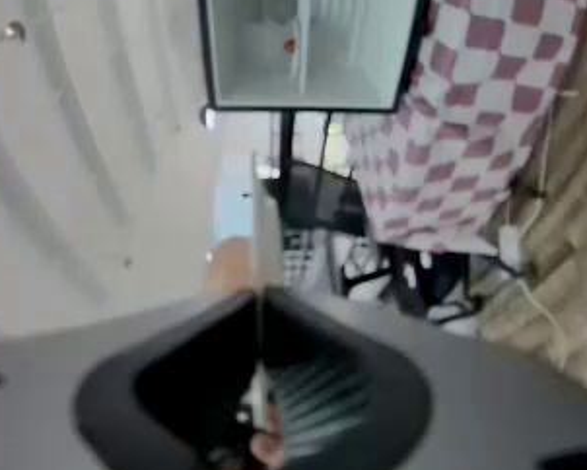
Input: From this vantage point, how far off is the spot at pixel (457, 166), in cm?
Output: I'd say 72.8 cm.
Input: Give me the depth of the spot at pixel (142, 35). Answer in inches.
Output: About 106.7 in.
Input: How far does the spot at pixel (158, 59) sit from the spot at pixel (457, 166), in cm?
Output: Approximately 370.9 cm.
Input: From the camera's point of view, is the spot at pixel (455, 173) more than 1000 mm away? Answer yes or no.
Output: no
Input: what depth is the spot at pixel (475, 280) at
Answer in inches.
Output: I'd estimate 61.0 in.
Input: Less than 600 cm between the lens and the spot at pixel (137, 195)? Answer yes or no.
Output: yes
